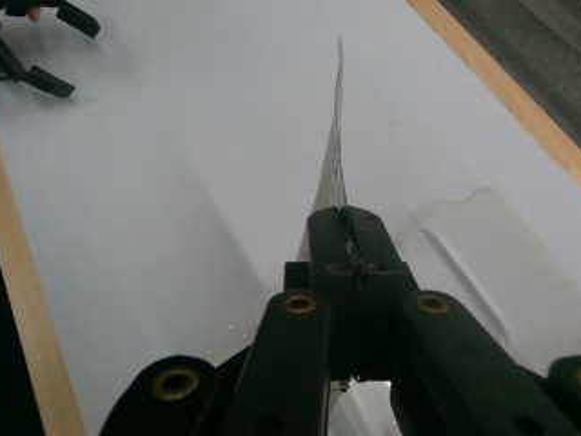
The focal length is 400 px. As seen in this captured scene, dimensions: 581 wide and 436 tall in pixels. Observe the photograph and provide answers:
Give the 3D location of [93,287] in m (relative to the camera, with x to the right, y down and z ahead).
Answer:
(-0.169, 0.060, 0.347)

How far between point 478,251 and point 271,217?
0.199 metres

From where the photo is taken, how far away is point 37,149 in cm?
39.7

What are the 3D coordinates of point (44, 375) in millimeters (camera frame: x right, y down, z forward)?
(-195, 125, 321)

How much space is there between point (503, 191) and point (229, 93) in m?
0.308

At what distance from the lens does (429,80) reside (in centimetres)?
45.2

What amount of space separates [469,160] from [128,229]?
0.349 m

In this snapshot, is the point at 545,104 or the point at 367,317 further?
the point at 545,104

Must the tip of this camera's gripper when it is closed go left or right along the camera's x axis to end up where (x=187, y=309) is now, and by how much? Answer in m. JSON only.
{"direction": "left", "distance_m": 0.101}

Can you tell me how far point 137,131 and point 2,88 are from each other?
6.03 inches

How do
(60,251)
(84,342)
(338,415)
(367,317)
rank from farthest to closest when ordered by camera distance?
(60,251) > (84,342) > (338,415) > (367,317)

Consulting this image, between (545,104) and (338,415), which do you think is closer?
(338,415)

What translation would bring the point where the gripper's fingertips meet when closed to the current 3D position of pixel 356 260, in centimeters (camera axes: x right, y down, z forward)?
(0.1, 0.3, -2.1)

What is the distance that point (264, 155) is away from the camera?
40.4cm

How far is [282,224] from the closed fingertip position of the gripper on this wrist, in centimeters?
26.5

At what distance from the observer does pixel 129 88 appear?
1.415 feet

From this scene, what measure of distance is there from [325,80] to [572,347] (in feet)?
1.174

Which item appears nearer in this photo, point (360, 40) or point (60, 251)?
point (60, 251)

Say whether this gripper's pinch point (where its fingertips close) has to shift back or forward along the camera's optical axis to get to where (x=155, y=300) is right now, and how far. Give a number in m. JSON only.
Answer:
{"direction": "forward", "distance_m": 0.232}

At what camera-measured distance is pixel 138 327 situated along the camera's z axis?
0.335 metres

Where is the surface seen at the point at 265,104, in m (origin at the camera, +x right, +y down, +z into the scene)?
(-0.026, -0.123, 0.429)

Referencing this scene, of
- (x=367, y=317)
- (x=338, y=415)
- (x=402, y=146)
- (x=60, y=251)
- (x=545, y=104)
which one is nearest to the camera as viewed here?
(x=367, y=317)

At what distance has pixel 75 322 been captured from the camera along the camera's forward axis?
33.5cm

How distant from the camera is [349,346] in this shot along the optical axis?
0.083 metres

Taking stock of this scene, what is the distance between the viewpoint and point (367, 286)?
8.3cm

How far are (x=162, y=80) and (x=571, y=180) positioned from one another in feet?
1.491

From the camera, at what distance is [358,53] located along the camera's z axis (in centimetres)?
46.4
